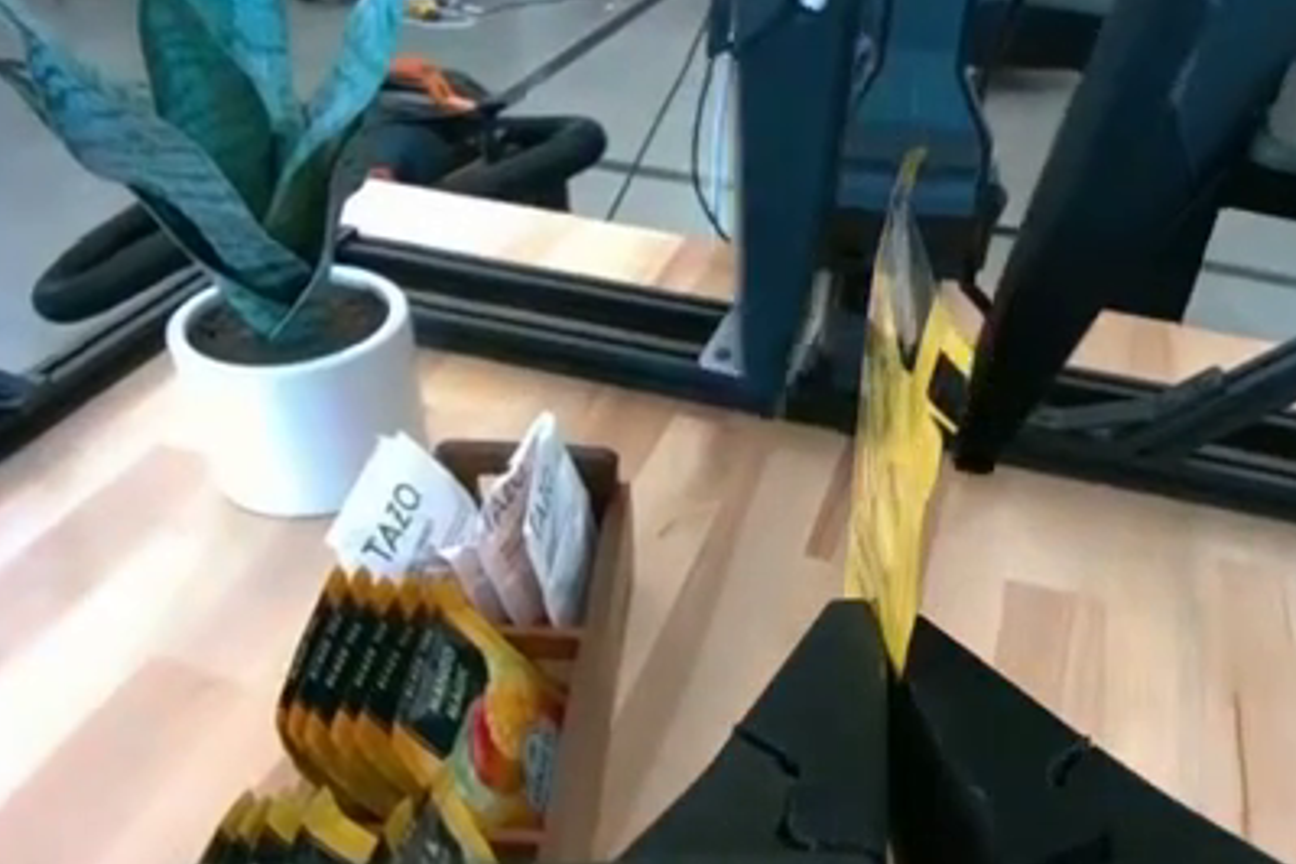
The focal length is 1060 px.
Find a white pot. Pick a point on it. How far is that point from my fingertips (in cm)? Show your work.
Where the fingertips would meet: pixel (892, 654), depth ≈ 11.0 cm
White pot: pixel (290, 417), depth ≈ 42.7 cm
Ahead = object depth − fingertip depth = 42.7 − 11.0 = 31.7 cm
Right of the fingertips ≈ -21.6 cm
Down from the fingertips ≈ -4.1 cm
Total distance = √(ahead² + right² + down²) = √(31.7² + (-21.6)² + (-4.1)²) = 38.6 cm
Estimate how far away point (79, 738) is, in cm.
36.0
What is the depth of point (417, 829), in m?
0.273
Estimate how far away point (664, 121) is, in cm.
315.6
